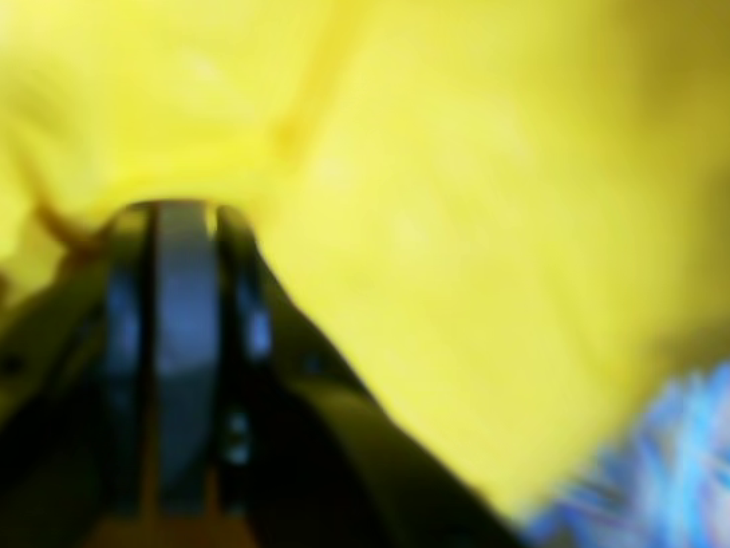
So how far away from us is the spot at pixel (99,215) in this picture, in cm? ~11.6 centimetres.
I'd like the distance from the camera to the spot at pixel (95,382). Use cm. ~8.5 centimetres.
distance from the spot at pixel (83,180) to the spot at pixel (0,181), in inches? ~0.5 inches.
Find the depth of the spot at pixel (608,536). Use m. ~0.204 metres.
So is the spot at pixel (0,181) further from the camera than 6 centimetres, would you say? Yep.
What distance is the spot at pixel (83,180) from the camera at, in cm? ~11.4 centimetres.
